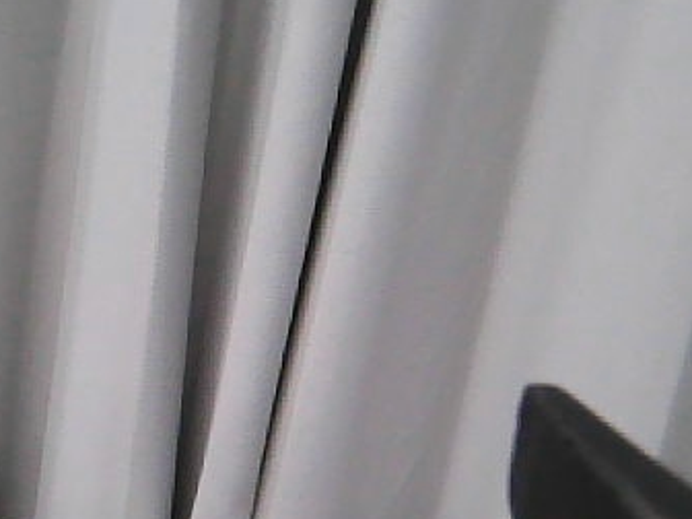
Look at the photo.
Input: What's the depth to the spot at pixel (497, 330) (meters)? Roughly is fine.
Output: It's roughly 0.69 m from the lens.
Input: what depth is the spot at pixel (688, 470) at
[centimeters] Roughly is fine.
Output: 68 cm, roughly.
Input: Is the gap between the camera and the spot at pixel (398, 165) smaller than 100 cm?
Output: yes
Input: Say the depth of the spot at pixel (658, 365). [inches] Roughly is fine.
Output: Its depth is about 25 in.
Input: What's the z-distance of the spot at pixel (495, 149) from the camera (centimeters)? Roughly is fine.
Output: That's 65 cm.
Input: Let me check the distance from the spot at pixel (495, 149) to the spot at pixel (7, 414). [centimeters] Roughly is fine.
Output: The distance is about 38 cm.
